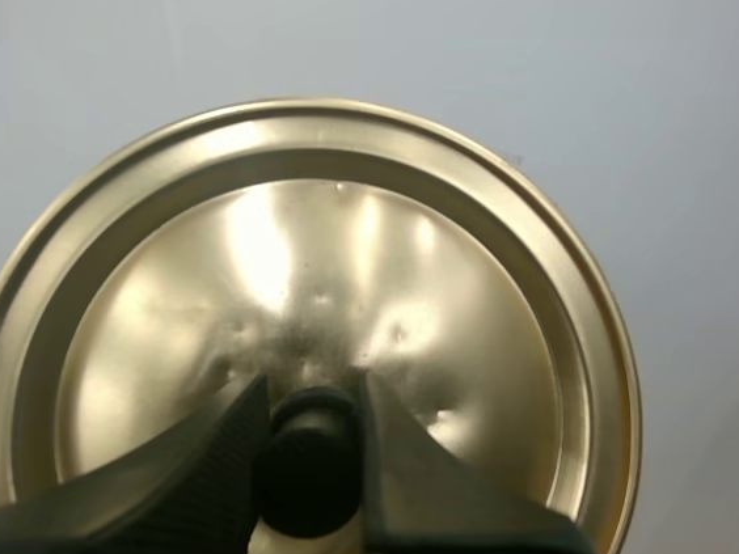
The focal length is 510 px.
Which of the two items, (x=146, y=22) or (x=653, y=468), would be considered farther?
(x=653, y=468)

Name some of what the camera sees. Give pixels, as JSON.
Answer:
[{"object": "lid", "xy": [294, 282]}]

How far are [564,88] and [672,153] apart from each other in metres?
0.08

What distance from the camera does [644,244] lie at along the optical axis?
13.07 inches

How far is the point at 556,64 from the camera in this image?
0.951 ft

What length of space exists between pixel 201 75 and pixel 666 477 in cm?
46.2

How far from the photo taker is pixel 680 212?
32.6cm

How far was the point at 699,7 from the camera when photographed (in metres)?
0.29

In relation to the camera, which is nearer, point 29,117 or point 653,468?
point 29,117

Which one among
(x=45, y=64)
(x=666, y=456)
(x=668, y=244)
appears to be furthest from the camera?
(x=666, y=456)

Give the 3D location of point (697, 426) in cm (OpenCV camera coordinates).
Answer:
(26.1, 11.9, 40.4)

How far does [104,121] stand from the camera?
28.7 centimetres

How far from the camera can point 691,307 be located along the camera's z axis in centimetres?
35.6

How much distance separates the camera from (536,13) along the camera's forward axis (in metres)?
0.29

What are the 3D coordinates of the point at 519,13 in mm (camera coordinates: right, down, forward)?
(86, -152, 289)

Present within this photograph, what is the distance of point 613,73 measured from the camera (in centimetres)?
29.2

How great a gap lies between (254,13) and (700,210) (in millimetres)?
304
